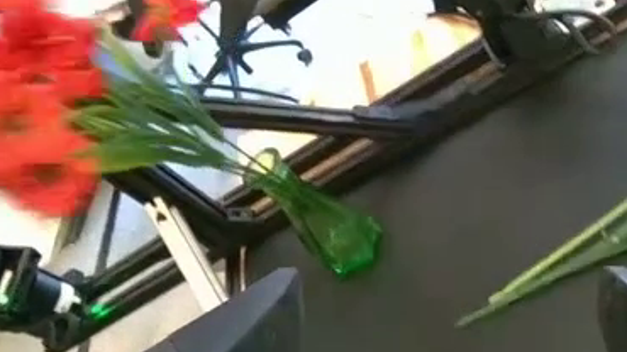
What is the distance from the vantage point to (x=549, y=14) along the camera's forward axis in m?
0.458

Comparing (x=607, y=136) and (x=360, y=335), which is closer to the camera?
(x=607, y=136)

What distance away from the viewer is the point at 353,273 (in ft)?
1.598

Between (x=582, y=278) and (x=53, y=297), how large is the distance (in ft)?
1.920

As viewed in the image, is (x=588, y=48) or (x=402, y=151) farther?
(x=402, y=151)

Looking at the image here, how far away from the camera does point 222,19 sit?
37.3 cm

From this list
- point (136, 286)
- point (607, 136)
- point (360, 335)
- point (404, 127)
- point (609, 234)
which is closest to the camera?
point (609, 234)

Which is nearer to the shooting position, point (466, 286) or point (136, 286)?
point (466, 286)

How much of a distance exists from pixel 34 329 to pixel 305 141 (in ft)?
1.232

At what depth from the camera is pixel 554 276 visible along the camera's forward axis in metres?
0.360

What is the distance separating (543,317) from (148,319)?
0.447 meters

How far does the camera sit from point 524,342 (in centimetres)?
35.0

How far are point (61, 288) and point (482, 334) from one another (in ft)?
1.713

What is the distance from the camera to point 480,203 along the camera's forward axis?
44.1 centimetres

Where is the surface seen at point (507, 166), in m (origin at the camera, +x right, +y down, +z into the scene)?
(0.165, -0.008, 0.446)

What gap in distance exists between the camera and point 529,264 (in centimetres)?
38.1

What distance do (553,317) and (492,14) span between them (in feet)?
0.849

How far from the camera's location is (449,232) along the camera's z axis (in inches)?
17.54

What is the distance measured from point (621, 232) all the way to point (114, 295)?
572mm

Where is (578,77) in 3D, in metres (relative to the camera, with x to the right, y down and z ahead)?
(0.233, -0.088, 0.453)

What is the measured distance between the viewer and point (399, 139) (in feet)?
1.729

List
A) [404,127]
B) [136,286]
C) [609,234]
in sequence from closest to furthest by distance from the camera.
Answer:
[609,234] < [404,127] < [136,286]

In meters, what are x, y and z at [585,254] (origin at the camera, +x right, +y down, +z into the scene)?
(0.188, 0.055, 0.353)
